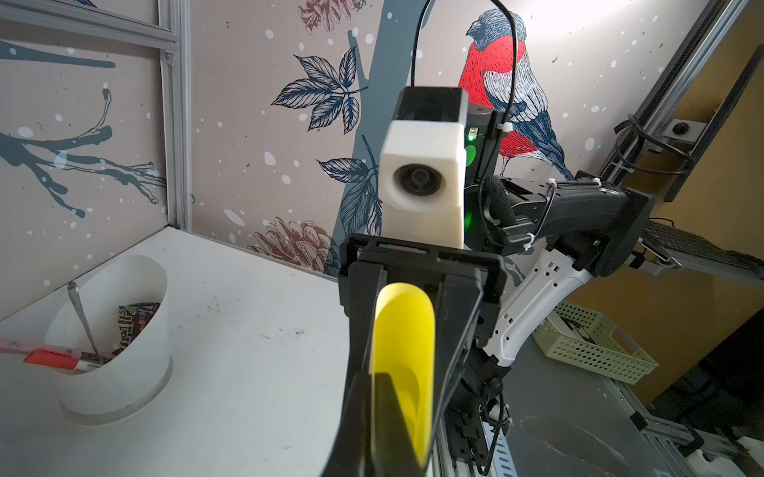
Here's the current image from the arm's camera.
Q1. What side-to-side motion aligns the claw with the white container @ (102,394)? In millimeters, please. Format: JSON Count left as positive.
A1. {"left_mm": 328}

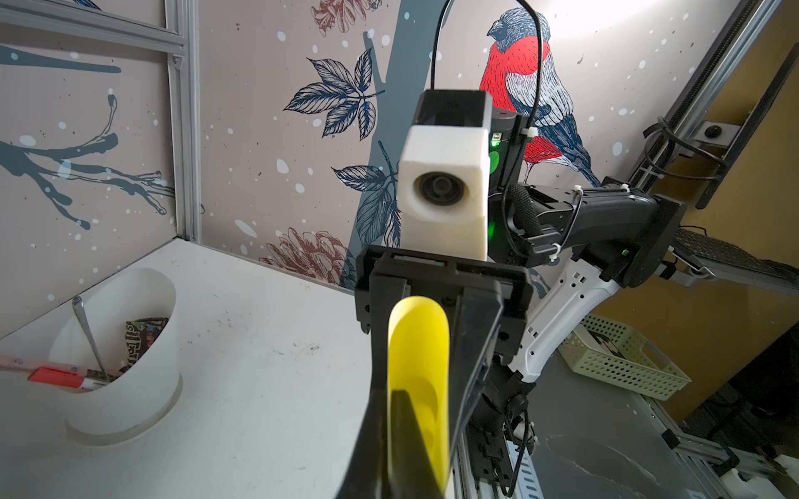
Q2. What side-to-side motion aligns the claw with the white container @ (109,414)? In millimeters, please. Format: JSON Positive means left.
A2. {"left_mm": 327}

